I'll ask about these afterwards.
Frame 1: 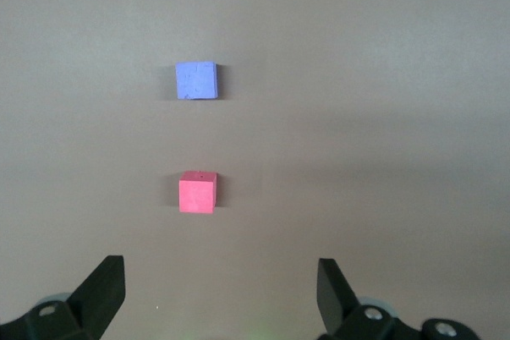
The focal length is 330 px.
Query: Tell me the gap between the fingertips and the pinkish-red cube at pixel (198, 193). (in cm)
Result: 41.6
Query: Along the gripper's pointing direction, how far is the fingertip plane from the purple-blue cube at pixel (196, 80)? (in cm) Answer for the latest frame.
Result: 38.4
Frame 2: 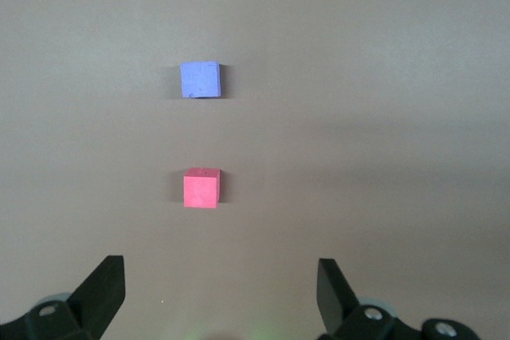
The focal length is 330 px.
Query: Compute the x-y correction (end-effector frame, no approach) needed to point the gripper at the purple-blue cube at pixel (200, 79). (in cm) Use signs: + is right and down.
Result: -6.2, -15.2
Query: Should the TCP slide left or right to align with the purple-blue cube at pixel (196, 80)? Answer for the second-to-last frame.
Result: left
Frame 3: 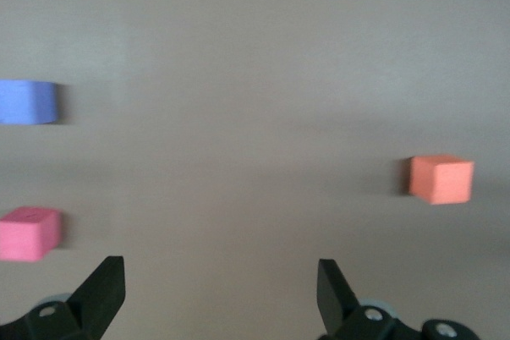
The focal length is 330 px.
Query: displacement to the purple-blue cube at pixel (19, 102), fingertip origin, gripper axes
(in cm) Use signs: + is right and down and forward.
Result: -28.6, -10.6, 27.9
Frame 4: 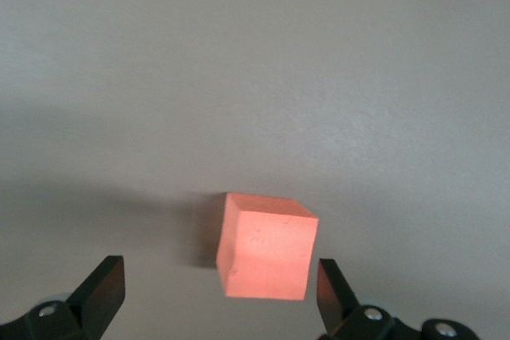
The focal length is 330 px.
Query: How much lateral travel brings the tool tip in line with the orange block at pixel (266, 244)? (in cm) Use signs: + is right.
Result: 2.7
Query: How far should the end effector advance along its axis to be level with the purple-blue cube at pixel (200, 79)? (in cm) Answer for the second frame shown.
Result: 40.7
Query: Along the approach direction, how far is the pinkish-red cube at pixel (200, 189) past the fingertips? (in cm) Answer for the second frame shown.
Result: 42.9
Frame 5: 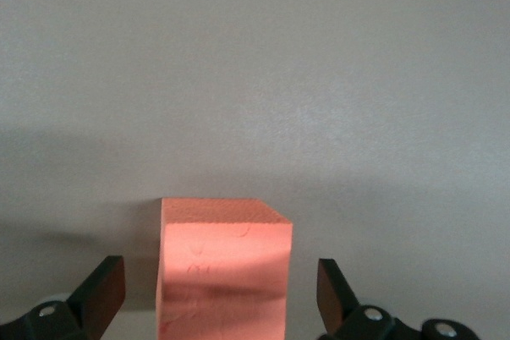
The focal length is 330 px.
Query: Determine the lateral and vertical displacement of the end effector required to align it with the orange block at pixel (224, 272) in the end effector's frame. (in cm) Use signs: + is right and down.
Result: 0.3, -1.3
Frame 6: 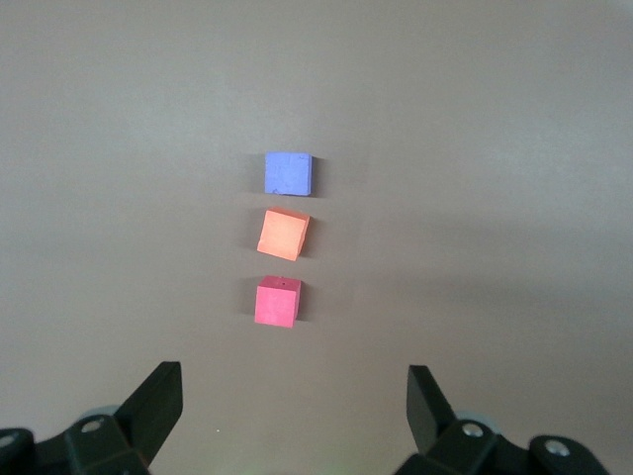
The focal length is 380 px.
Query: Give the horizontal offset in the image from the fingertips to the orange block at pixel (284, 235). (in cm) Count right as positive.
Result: -4.2
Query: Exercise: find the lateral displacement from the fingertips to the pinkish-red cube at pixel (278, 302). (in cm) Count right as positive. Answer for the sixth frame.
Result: -5.3
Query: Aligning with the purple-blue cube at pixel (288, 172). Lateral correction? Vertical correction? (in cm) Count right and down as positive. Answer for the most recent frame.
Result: -3.5, -12.6
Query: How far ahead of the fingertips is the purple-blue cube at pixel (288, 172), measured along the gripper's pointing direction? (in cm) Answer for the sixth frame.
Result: 39.4
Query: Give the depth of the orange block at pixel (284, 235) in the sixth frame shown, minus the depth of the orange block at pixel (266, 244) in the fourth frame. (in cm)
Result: 33.9
